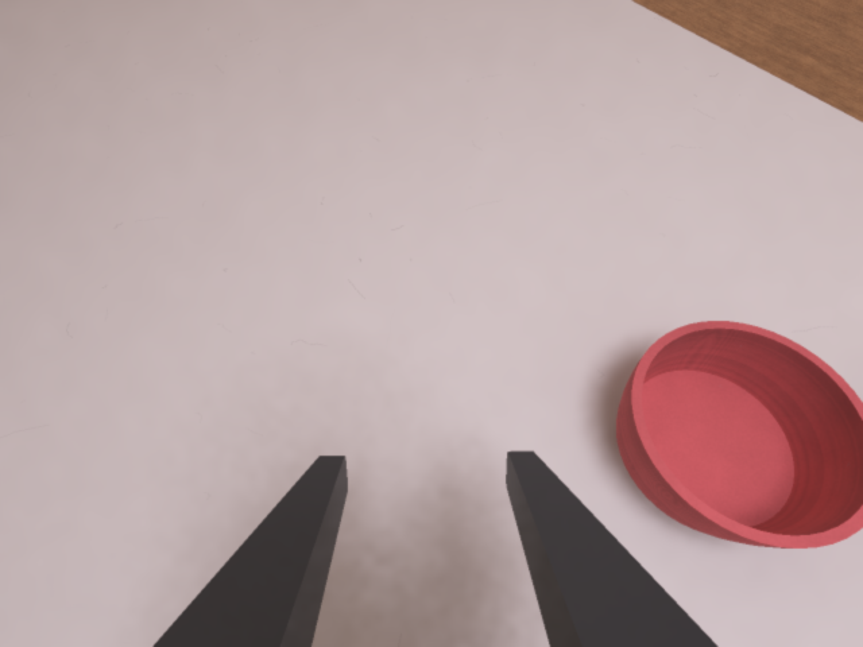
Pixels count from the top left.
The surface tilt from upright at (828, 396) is 4 deg.
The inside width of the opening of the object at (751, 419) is 0.066 meters.
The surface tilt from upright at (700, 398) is 90 deg.
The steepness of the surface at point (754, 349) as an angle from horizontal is 85 deg.
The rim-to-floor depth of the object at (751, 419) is 0.028 meters.
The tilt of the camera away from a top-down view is 30 deg.
